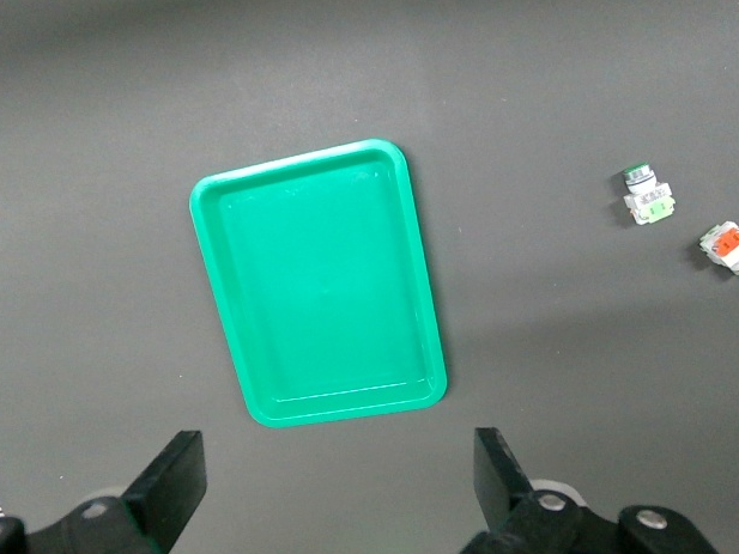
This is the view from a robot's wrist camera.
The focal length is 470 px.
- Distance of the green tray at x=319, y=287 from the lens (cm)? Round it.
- Looks like 59 cm.
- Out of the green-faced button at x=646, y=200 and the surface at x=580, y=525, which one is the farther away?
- The farther one is the green-faced button at x=646, y=200.
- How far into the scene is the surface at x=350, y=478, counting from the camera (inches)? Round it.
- Looks like 25 in.
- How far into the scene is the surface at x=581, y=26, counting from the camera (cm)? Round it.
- Its depth is about 49 cm.
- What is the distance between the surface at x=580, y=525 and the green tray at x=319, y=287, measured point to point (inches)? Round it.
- Around 20 in.
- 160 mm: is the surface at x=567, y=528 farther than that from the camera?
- No
